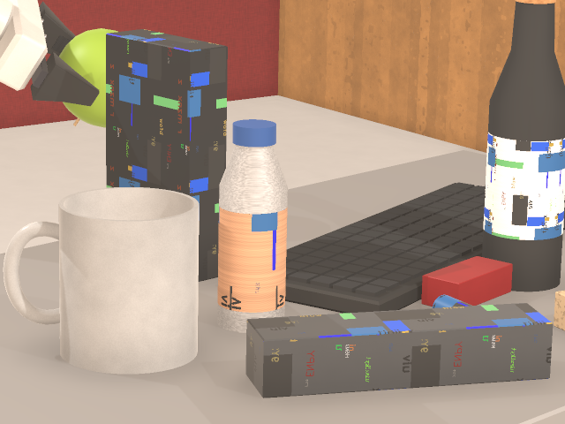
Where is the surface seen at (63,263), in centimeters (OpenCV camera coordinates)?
(-14.3, 3.4, 126.6)

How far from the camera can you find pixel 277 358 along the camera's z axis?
1214 mm

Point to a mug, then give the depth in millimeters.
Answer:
(120, 279), 1242 millimeters

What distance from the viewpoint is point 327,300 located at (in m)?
1.398

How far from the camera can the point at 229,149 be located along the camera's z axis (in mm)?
4883

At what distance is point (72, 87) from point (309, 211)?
0.834 ft

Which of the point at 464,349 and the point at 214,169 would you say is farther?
the point at 214,169

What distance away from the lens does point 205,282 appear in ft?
4.802

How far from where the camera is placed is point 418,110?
5.103 meters

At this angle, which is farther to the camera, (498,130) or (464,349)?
(498,130)

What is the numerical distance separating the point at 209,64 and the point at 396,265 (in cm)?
20.5

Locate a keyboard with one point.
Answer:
(387, 253)

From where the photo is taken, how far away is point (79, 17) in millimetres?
5139

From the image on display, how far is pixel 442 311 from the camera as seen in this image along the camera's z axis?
127.5 centimetres

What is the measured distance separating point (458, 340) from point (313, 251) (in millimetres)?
272

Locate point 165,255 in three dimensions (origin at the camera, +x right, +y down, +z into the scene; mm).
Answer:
(-75, 28, 1246)

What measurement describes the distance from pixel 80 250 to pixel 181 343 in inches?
3.58

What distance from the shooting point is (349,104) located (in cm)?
533.3

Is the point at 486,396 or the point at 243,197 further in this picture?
the point at 243,197
